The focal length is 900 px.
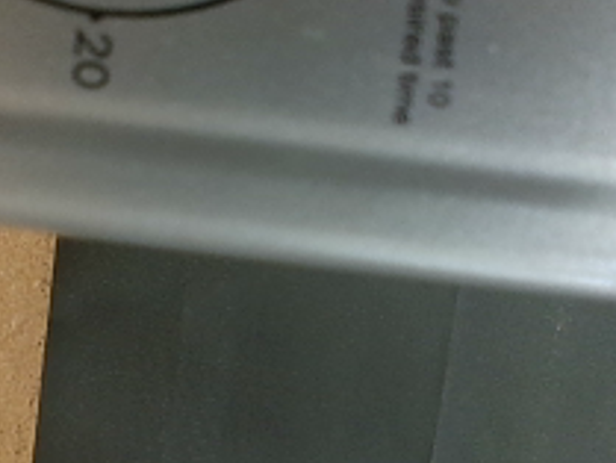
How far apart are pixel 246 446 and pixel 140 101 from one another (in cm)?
39.5

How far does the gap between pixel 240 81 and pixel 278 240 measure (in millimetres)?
12

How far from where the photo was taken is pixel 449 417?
430 millimetres

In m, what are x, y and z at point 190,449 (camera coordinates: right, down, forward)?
(-0.058, 0.107, 0.448)

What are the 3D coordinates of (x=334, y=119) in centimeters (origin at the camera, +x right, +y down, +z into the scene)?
(0.2, -0.8, 6.7)

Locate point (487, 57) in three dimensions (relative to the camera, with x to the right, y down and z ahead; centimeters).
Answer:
(1.3, -1.3, 6.7)

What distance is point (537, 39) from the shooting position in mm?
67

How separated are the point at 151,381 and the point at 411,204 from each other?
1.288 ft

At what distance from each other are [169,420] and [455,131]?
1.310ft

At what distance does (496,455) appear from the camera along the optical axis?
0.430 m

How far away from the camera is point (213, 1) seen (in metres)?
0.065

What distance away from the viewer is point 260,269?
1.411 feet

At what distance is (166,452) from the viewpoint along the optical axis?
1.474 ft

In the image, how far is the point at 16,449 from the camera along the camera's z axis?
42.4 cm

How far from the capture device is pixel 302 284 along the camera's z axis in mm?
429

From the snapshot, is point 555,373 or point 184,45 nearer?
point 184,45

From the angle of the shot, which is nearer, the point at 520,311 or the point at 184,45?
the point at 184,45

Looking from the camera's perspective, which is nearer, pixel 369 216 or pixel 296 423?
pixel 369 216

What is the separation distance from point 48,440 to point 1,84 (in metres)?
0.420

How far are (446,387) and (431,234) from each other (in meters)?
0.369

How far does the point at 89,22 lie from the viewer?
0.065m
